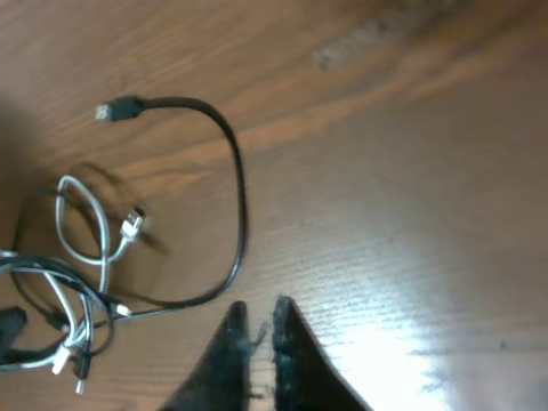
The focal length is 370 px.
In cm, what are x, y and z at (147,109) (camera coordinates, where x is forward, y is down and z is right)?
(28.8, -7.7, -10.0)

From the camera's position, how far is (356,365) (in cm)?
26.3

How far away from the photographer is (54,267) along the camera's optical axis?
0.319 m

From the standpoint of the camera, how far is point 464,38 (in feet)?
0.688

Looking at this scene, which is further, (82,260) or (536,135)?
(82,260)

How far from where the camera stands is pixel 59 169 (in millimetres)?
332

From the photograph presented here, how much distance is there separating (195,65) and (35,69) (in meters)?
0.170

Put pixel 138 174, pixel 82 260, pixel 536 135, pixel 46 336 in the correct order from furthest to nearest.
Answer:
pixel 46 336, pixel 82 260, pixel 138 174, pixel 536 135

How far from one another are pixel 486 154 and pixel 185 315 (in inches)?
9.76

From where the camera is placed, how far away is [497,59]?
206mm

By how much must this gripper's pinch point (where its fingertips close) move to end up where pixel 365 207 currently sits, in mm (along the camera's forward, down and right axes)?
(149, -33, 65)

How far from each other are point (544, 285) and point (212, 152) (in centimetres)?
22.3

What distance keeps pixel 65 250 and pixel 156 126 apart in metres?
0.164

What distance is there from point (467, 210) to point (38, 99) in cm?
36.2

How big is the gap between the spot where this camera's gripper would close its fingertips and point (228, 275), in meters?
0.195

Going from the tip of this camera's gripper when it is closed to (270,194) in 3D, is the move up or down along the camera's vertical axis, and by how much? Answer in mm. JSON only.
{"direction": "up", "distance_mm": 42}

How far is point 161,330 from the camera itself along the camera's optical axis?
0.320 m

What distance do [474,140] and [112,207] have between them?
0.278 metres

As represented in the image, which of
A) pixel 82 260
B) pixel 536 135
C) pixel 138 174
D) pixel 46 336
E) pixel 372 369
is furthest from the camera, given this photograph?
pixel 46 336

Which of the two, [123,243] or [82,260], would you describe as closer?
[123,243]

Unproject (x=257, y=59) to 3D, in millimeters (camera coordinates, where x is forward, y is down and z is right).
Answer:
(252, -99, -12)

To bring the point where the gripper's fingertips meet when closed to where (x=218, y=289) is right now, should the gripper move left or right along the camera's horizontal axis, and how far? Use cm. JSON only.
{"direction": "left", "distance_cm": 3.8}

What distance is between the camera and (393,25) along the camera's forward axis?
0.220 meters

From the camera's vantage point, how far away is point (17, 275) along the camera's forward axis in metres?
0.379

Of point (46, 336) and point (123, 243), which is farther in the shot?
point (46, 336)

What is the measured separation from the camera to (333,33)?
0.232 m

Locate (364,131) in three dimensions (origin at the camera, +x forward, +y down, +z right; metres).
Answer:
(0.236, -0.046, 0.057)
